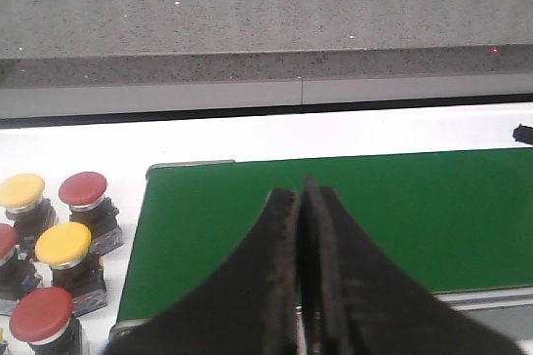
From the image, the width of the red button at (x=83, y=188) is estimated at 37 millimeters.
